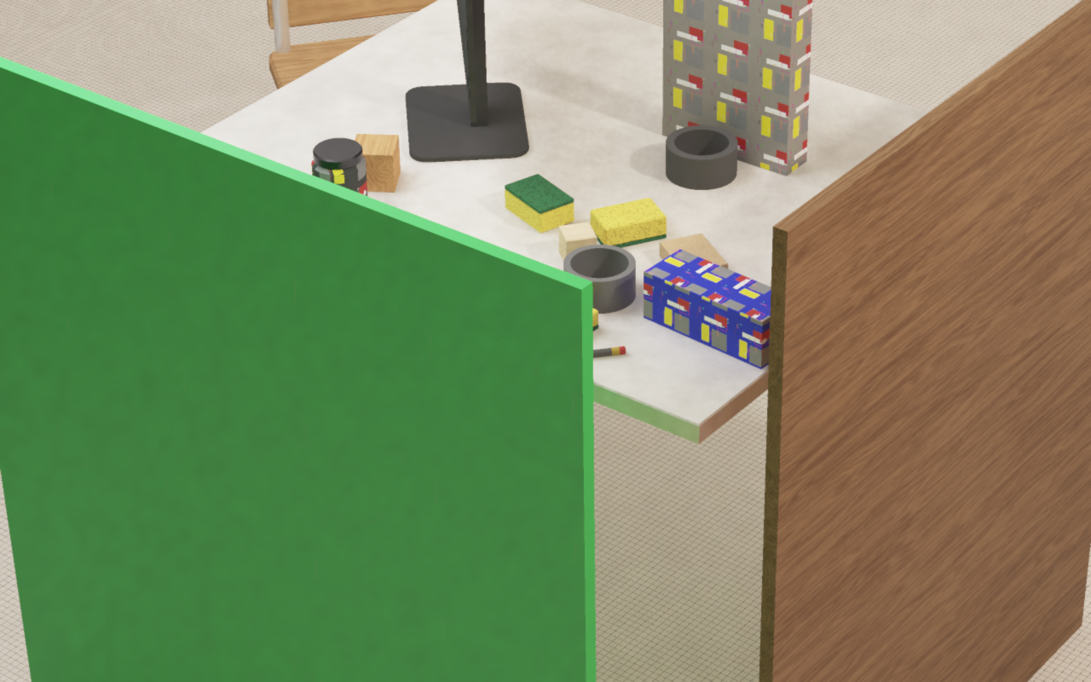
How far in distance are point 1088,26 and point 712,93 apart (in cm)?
55.5

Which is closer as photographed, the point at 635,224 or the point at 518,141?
the point at 635,224

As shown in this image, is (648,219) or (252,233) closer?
(252,233)

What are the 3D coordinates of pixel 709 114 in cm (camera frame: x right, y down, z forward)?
(23.0, -31.8, 397.3)

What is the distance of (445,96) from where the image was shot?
4137 mm

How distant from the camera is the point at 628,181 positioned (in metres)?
3.935

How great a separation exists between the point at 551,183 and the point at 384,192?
239 mm

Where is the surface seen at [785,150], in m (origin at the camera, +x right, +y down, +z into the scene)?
(0.332, -0.264, 3.918)

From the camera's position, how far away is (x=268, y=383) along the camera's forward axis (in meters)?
3.506

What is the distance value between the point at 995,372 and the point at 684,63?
0.618m

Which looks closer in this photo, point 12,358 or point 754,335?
point 754,335

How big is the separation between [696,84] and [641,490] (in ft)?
3.098

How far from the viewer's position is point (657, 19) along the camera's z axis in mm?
6178

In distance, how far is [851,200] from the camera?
3284 mm

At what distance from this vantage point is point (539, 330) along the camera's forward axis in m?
3.157

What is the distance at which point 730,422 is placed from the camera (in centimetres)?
485.0

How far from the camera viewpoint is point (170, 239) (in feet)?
11.492
